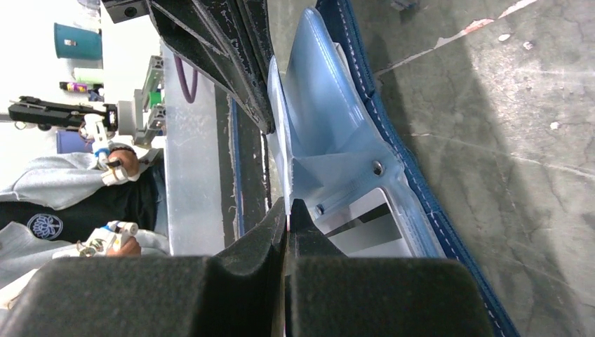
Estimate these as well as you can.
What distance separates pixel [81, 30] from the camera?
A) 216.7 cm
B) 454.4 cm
A
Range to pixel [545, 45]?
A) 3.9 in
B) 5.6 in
A
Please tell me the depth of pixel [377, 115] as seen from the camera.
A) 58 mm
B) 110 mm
B
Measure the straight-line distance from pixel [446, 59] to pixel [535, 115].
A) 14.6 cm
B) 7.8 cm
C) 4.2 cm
C
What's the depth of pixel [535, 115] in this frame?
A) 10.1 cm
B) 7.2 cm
A
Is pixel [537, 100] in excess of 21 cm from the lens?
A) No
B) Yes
A
